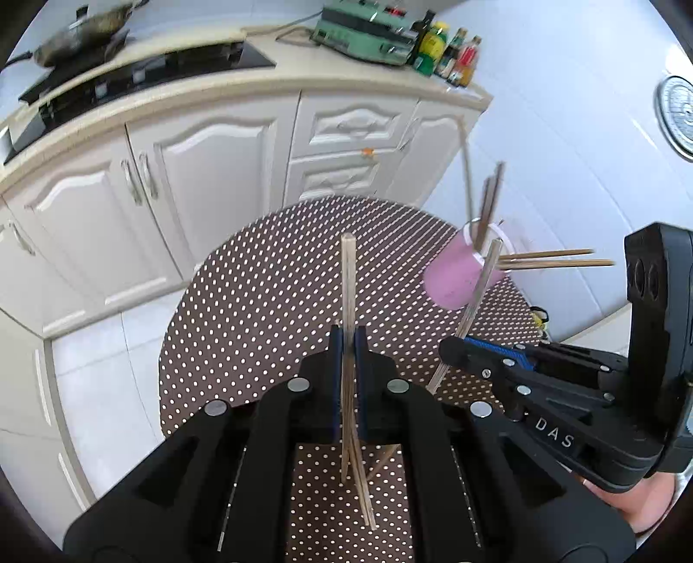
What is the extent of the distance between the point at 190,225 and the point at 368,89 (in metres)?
0.61

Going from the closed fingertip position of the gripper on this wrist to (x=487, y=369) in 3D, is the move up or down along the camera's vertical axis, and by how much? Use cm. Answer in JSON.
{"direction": "down", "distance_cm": 1.8}

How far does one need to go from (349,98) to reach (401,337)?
0.59m

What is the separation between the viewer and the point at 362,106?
63.2cm

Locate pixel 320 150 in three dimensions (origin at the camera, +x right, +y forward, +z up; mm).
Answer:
(-77, 708, 330)

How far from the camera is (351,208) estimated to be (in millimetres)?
400

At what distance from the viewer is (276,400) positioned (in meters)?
0.07

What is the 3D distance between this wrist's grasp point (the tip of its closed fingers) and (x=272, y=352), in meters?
0.16

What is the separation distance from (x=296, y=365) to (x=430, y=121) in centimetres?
88.6

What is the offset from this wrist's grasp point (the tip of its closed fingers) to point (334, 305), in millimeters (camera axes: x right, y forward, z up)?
(-15, 178, -10)

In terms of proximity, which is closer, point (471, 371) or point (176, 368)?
point (471, 371)

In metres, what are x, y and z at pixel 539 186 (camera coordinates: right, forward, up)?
(0.733, 0.797, 0.310)

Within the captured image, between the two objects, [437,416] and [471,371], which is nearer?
[437,416]

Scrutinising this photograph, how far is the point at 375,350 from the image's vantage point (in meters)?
0.29

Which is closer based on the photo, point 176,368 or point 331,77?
point 176,368

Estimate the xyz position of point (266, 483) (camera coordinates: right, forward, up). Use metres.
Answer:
(-0.017, 0.039, -0.044)

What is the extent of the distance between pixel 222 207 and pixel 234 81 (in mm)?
373

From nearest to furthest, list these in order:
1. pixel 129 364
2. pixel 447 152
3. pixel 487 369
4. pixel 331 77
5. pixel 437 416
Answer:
pixel 437 416 → pixel 487 369 → pixel 331 77 → pixel 129 364 → pixel 447 152

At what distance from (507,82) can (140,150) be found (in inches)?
47.31

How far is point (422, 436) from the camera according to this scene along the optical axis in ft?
0.18

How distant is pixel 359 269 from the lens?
345 millimetres

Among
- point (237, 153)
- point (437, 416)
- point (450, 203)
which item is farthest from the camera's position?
point (450, 203)

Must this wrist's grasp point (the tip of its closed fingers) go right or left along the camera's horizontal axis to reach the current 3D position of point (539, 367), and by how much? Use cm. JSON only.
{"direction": "right", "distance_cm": 11.8}

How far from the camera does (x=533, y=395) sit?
0.260ft

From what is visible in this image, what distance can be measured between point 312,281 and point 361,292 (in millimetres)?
62

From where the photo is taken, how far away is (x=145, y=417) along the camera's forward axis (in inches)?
24.17

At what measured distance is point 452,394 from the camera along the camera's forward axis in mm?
282
